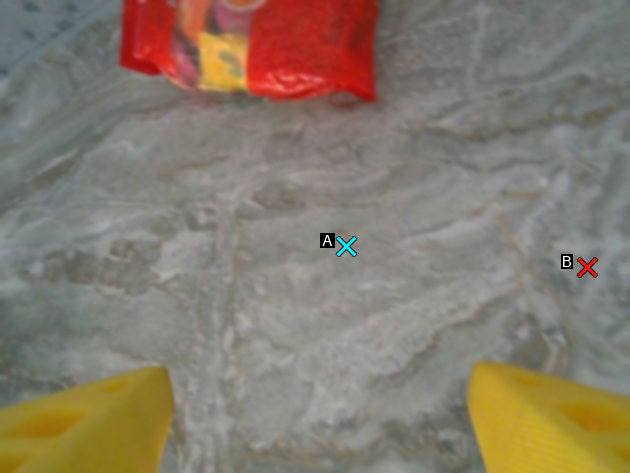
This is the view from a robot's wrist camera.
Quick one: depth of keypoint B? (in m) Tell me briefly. Estimated at 0.206 metres.
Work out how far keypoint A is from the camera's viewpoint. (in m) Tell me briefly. Somewhere near 0.248 metres.
